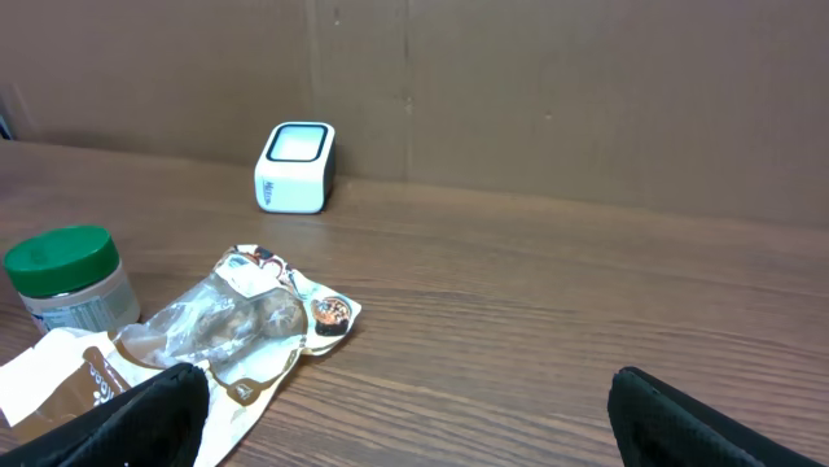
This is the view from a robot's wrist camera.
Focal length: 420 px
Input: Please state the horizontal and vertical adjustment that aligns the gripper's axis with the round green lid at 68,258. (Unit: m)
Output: Left by 0.249 m / down by 0.071 m
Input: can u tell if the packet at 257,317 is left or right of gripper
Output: Left
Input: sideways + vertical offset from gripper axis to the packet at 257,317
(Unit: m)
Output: Left by 0.121 m / down by 0.126 m
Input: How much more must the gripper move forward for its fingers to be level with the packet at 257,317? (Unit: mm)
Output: 198 mm
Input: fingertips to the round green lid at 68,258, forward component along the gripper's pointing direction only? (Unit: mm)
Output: 191 mm
